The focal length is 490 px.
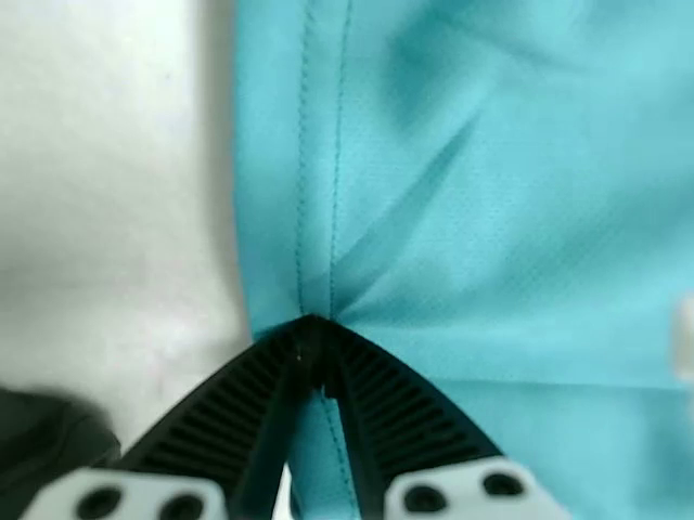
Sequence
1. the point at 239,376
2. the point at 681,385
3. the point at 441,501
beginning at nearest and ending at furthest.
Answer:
the point at 441,501
the point at 239,376
the point at 681,385

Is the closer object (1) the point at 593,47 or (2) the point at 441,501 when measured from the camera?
(2) the point at 441,501

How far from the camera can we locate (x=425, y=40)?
0.11 metres

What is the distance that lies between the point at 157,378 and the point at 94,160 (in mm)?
64

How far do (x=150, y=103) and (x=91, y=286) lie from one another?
51mm

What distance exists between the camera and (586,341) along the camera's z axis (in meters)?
0.14

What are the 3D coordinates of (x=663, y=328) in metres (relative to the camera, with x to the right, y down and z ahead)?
(0.095, 0.022, 0.143)

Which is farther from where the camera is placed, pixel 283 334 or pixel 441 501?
pixel 283 334

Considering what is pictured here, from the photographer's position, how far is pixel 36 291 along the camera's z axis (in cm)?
12.8

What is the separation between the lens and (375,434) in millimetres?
87

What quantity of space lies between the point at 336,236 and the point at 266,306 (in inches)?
1.07

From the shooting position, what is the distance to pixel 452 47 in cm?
11.0

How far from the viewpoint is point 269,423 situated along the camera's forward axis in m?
0.09

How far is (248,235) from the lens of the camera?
122 millimetres

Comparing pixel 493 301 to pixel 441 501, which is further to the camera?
pixel 493 301

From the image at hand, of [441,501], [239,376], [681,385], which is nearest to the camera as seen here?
[441,501]

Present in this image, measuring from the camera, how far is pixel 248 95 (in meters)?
0.11

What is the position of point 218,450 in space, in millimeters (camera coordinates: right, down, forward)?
(-20, 34, 85)

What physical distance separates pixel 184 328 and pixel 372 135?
0.237 feet

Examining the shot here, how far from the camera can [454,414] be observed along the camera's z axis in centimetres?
9.1

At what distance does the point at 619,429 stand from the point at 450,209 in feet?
0.32

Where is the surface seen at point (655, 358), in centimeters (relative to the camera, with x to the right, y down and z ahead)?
(9.5, 3.1, 14.7)

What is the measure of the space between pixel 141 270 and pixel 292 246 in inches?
1.57
